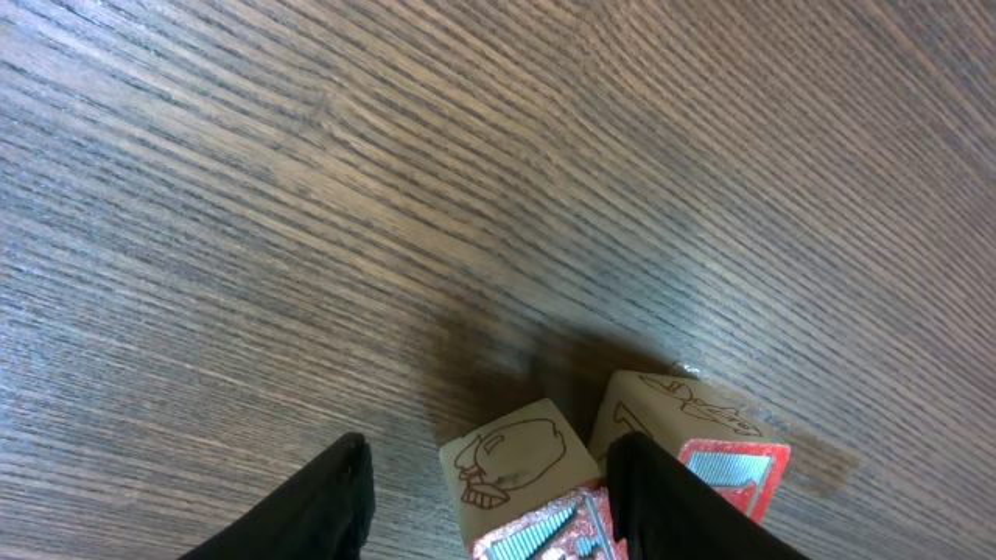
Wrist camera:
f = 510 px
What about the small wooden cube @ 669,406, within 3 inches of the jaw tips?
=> yes
